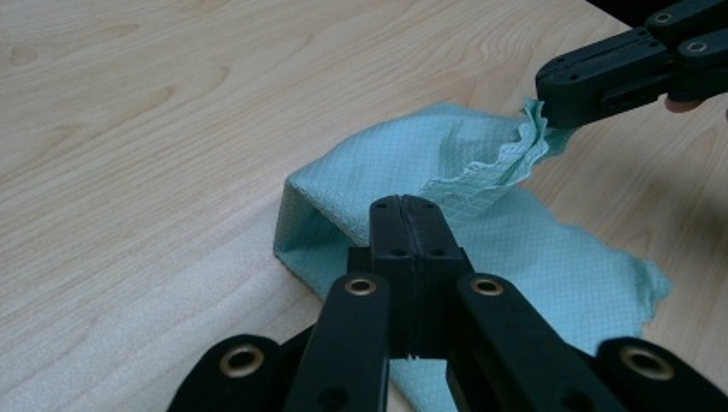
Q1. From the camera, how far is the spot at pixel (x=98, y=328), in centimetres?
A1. 13.0 cm

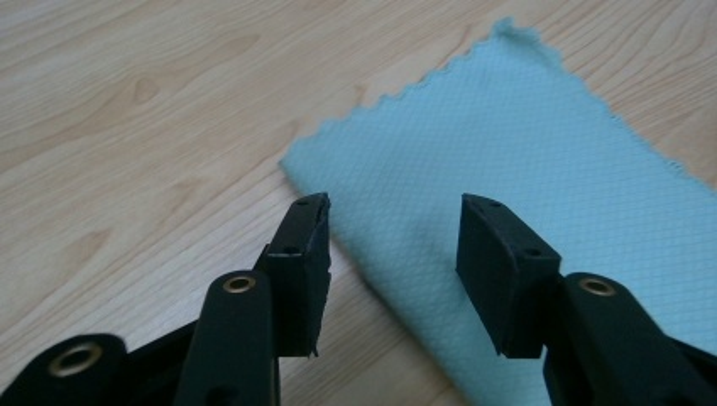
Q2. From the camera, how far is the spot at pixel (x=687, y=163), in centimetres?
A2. 14.1 cm

